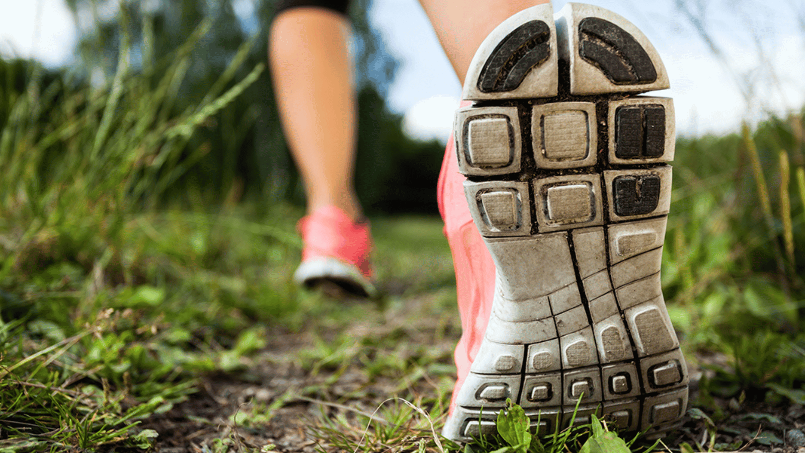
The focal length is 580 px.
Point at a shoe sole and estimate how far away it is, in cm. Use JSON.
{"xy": [333, 277], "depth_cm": 65.4}
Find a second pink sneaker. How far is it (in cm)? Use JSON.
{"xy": [336, 251], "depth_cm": 66.2}
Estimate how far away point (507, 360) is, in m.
0.321
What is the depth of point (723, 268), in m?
0.563
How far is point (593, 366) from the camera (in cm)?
32.4
